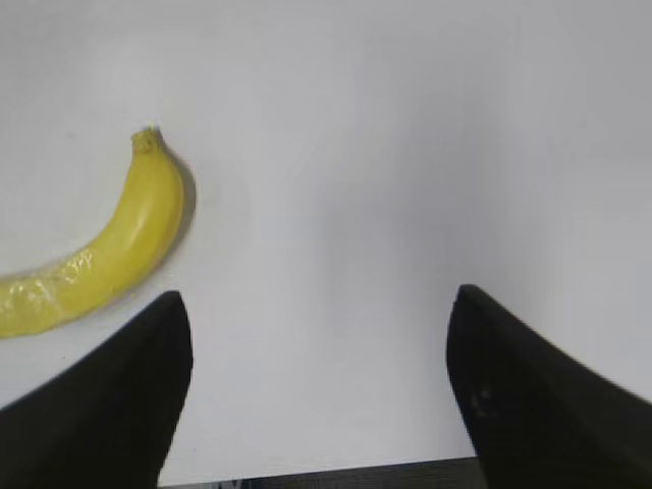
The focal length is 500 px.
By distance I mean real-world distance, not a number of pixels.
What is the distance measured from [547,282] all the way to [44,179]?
308mm

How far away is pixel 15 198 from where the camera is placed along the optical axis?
0.903 ft

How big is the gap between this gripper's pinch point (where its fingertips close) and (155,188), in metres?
0.171

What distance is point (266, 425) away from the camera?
0.325 meters

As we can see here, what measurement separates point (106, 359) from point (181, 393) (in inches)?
1.17

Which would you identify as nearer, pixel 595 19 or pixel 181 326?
pixel 181 326

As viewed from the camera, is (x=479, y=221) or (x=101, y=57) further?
(x=479, y=221)

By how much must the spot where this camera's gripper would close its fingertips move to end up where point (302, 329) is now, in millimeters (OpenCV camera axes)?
(-15, 40, 192)

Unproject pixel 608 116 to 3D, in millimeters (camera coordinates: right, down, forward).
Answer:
(171, -66, 307)

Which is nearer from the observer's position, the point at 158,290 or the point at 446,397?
the point at 158,290

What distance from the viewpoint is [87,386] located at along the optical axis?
0.079 m

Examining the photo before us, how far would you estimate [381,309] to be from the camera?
1.039 feet

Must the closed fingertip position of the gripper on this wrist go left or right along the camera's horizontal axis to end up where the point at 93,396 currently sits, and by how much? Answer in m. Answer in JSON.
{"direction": "left", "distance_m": 0.034}

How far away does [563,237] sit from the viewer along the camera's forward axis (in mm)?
321

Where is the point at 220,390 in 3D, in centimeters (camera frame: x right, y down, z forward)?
(-6.8, 10.4, 31.5)

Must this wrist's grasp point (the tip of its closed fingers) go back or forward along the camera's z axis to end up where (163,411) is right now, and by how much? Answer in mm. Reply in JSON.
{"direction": "back", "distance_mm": 19}

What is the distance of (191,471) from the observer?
0.325 metres

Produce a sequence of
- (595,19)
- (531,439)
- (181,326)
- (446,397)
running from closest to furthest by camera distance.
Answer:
(531,439), (181,326), (595,19), (446,397)

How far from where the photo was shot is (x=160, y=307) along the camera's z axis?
0.107 m

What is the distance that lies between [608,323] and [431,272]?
13.1cm

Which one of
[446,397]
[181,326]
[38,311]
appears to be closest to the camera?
[181,326]

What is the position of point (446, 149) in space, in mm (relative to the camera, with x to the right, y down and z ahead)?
(71, -46, 299)

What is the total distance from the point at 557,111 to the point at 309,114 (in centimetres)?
15.0

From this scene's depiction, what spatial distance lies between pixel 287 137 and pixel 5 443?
0.236m

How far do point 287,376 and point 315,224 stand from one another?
0.329 ft

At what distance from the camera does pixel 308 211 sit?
297 millimetres

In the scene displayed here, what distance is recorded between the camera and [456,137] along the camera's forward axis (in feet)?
0.977
